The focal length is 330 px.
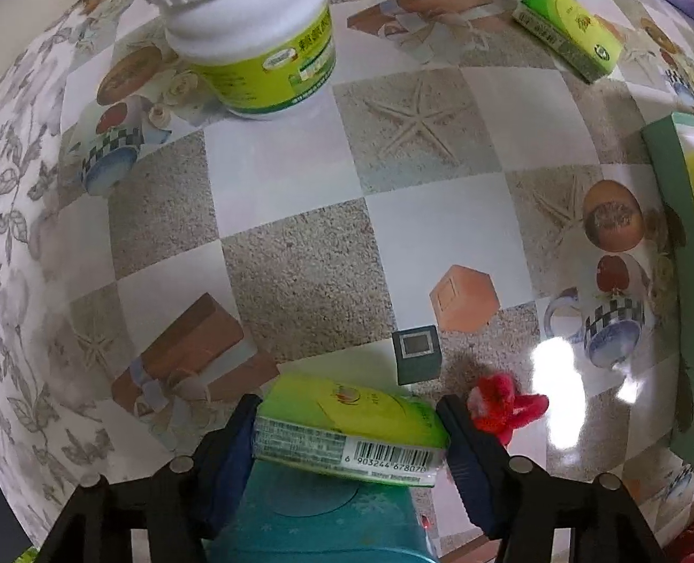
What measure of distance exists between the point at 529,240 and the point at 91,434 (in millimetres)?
277

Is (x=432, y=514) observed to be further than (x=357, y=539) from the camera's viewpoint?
Yes

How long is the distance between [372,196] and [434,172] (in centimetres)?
3.0

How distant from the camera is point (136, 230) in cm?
14.5

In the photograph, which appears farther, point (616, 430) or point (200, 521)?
point (616, 430)

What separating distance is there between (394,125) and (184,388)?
0.16m

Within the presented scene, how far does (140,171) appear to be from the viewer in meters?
0.14

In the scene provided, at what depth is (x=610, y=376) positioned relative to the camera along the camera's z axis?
13.3cm

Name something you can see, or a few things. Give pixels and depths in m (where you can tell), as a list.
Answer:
- green tissue pack (349, 433): 0.093 m
- white pill bottle (248, 30)
- small dark cube (415, 353): 0.138 m

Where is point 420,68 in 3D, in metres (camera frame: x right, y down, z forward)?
(0.036, -0.109, 0.137)

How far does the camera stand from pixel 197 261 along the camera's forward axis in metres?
0.14

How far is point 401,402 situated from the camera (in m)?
0.12

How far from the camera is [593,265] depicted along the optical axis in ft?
0.44

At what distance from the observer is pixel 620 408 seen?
133 millimetres

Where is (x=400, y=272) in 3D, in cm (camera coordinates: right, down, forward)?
(2.3, -0.4, 13.9)

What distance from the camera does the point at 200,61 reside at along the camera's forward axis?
84mm

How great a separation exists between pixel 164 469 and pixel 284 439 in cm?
3.9
